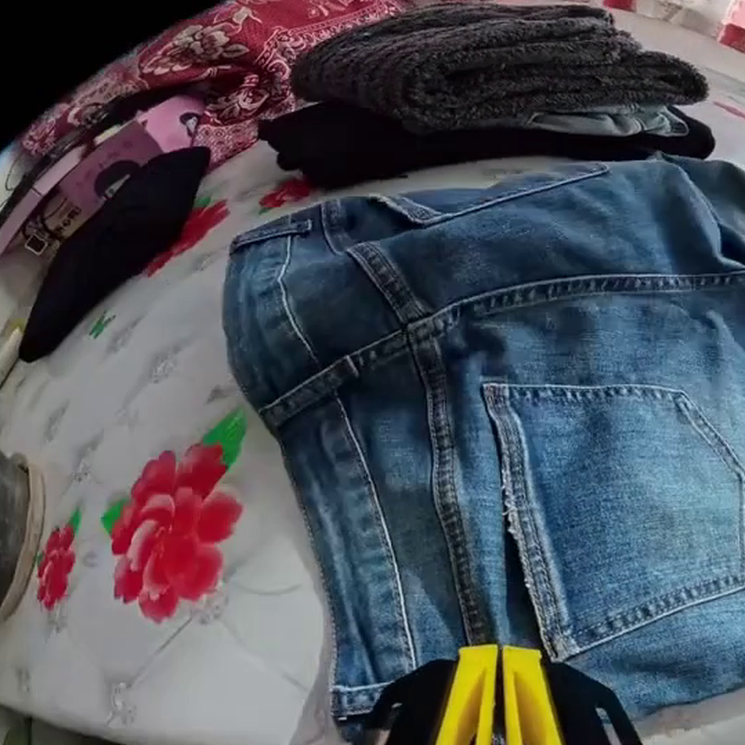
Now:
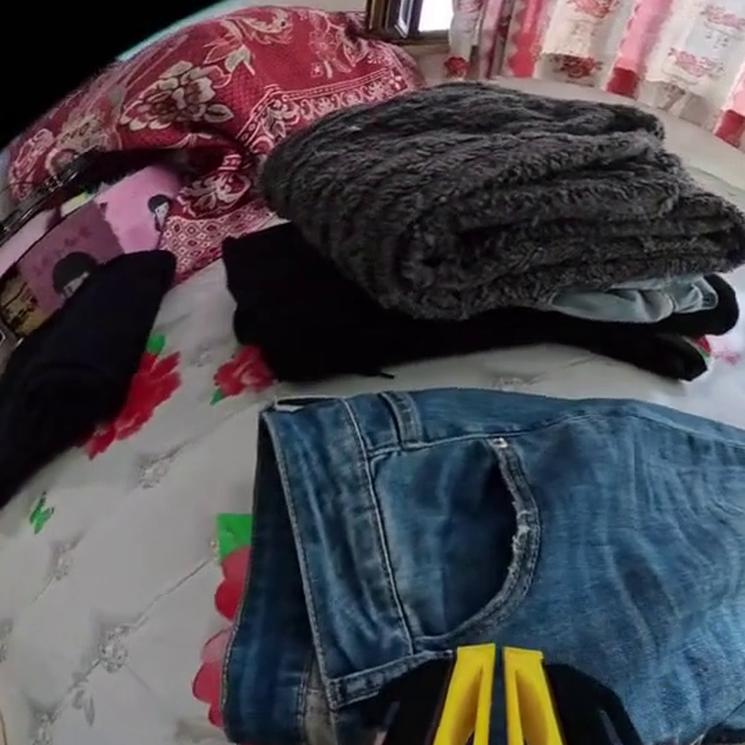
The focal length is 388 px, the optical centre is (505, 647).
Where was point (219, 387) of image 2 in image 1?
[263, 207]
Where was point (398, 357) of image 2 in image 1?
[414, 165]
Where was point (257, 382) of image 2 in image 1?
[296, 196]
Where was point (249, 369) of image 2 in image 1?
[288, 192]
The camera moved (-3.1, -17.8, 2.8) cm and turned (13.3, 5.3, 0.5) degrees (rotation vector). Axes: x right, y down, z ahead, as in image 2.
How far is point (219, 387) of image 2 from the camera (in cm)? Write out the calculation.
In image 1: (263, 207)
Lens distortion: too large to triangulate
Depth ~ 21.8 cm
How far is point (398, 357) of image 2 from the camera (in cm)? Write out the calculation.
In image 1: (414, 165)
Lens distortion: too large to triangulate
Depth ~ 23.1 cm
